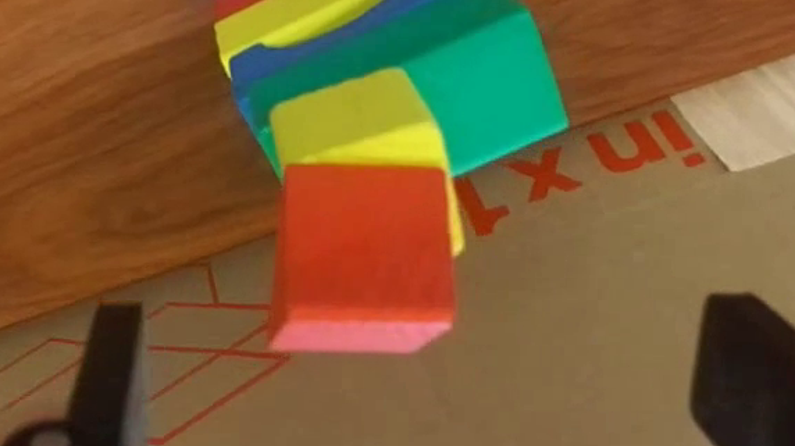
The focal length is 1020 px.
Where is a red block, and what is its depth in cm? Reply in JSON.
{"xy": [367, 282], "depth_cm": 17.4}
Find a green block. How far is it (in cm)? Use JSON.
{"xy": [466, 43], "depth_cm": 20.7}
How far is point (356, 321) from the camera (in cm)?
17.2
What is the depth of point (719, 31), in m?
0.371
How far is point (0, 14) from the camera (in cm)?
34.3
